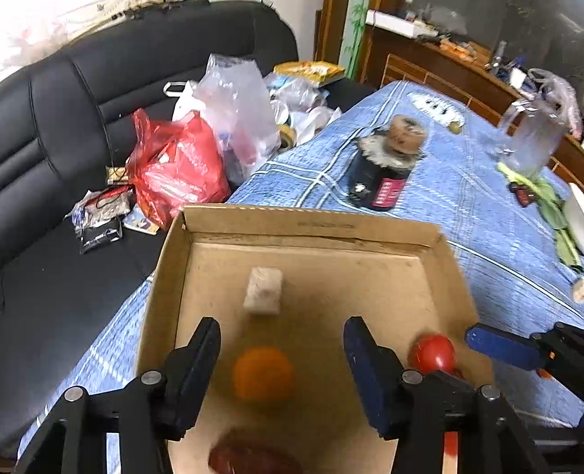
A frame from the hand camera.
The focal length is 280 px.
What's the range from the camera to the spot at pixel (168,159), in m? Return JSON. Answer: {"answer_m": 0.554}
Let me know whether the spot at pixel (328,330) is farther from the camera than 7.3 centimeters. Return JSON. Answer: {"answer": true}
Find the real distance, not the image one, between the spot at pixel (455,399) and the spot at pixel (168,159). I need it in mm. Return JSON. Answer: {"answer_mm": 624}
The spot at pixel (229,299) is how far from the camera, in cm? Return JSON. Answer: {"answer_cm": 17.8}
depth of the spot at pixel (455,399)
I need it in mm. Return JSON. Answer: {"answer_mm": 66}
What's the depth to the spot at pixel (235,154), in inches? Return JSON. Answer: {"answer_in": 25.5}
